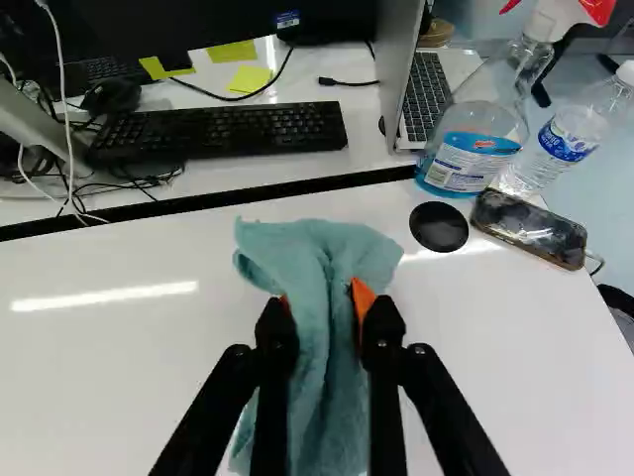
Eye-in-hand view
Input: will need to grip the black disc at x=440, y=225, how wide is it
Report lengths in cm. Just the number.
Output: 9.1
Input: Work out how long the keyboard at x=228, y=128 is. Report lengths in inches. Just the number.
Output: 17.0
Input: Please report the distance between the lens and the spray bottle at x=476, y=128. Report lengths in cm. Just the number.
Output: 28.2
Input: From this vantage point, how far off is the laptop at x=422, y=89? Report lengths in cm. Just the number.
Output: 47.1
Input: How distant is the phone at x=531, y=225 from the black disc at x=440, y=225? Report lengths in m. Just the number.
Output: 0.135
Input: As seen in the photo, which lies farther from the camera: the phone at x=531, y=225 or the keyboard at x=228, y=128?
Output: keyboard
